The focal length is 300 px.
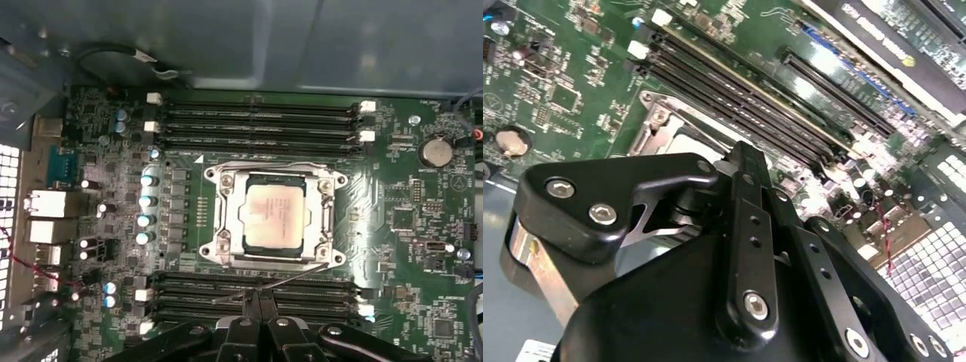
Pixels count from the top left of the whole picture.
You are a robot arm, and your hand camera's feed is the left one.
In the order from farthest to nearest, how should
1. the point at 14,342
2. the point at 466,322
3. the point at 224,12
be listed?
the point at 466,322, the point at 14,342, the point at 224,12

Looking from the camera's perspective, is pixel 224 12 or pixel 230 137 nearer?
pixel 224 12

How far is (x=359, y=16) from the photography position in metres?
0.133

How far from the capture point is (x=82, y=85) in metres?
0.226

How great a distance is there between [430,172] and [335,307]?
0.388ft

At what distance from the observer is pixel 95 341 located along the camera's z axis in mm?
214

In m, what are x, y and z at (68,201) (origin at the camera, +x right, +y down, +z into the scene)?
(-0.113, 0.011, 0.196)

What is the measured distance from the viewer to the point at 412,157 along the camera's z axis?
21.5 centimetres

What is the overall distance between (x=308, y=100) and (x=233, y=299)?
0.152 m

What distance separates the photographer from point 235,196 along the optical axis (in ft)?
0.690

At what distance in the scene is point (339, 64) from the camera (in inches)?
7.01

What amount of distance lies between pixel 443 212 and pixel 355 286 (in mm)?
83

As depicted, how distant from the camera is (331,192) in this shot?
21.0 cm

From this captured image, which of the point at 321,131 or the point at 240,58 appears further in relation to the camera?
the point at 321,131

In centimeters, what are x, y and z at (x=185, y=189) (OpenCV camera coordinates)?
(-3.9, 0.4, 21.2)

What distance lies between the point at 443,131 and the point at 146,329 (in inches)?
9.84

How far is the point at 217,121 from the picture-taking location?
8.57 inches
